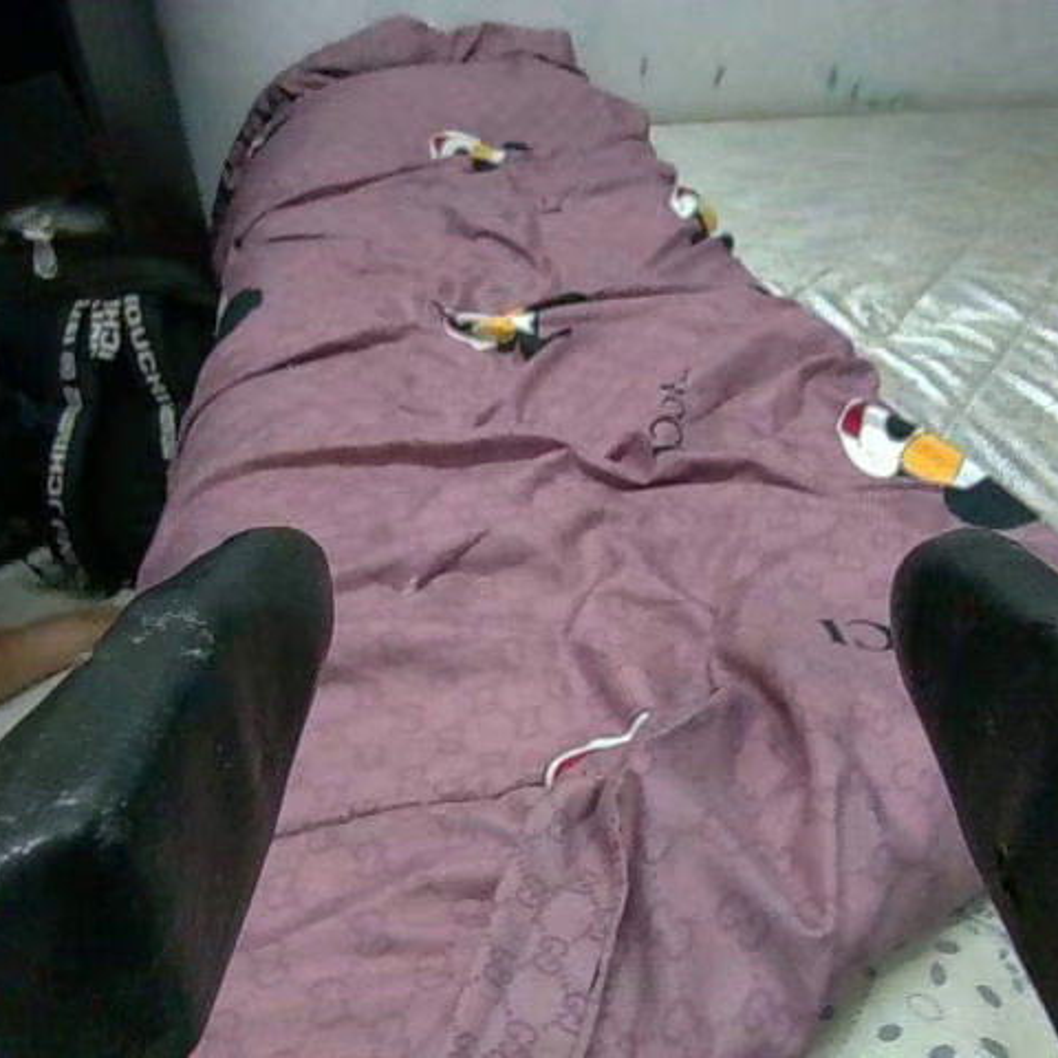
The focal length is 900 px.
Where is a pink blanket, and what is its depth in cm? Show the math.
Position in the image: (587, 534)
Opposite edges: (145, 565), (951, 516)
Size in the image = √((951 - 145)² + (565 - 516)²) = 807 px
Actual size ≈ 44.9 cm
Depth = focal length × actual size / size in the image = 900 × 44.9 / 807 = 50.1 cm
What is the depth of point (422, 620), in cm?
41.6
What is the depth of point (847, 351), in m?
0.62
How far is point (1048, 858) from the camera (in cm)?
7.3
